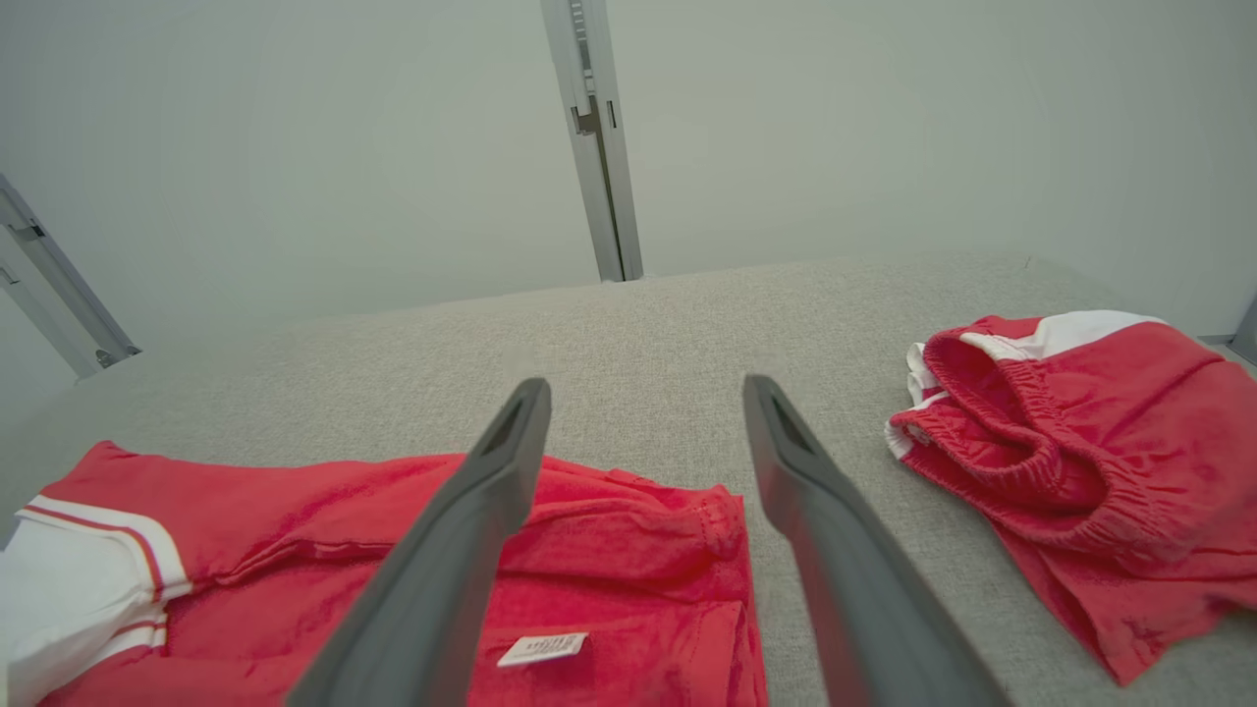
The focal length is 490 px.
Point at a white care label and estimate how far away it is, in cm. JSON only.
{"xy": [534, 649], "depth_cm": 16.9}
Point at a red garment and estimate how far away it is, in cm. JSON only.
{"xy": [1080, 425], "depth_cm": 20.6}
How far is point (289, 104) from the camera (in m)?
0.69
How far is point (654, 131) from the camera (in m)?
0.68
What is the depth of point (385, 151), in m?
0.72
